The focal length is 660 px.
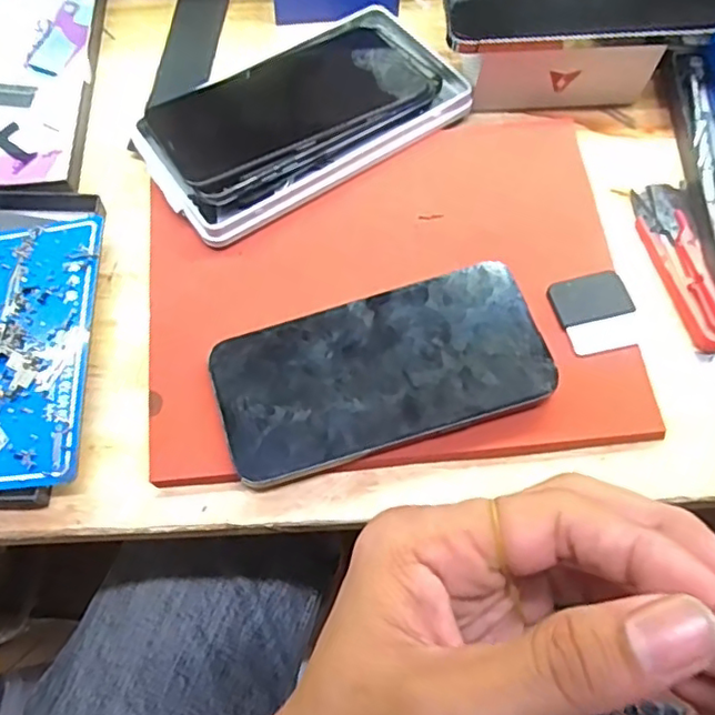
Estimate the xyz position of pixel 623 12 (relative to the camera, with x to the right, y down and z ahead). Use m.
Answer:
(0.138, -0.179, 0.363)

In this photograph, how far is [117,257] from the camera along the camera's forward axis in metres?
0.365

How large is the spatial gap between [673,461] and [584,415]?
0.046 meters

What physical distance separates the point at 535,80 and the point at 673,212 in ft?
0.353

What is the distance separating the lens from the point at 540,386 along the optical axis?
31.7cm

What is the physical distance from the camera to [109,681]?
384mm

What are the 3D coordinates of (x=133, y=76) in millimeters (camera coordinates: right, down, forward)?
(-142, -178, 417)

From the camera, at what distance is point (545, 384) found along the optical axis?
0.318 metres

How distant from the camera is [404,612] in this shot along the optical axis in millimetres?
164

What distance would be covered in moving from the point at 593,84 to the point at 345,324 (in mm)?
210

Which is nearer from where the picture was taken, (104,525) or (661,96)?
(104,525)

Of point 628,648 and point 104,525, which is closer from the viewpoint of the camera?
point 628,648

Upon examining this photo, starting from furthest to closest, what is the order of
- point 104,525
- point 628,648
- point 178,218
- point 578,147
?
point 578,147
point 178,218
point 104,525
point 628,648

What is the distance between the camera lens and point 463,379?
1.049 feet

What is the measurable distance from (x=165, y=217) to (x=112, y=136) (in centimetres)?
7.4

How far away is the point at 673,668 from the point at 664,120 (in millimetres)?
357

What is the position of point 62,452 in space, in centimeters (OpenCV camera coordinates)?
(-13.7, 4.4, 29.7)

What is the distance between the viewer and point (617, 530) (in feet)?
0.538

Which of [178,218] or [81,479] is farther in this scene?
[178,218]

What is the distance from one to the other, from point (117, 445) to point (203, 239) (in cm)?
11.9

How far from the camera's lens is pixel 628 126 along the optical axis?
41.1cm

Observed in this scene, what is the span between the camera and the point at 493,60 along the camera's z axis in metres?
0.383

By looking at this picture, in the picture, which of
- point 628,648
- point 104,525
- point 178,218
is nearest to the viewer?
point 628,648
